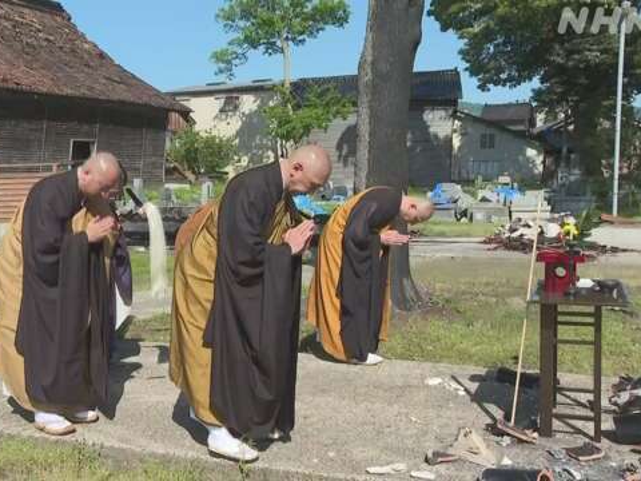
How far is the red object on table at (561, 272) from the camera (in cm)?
471.5
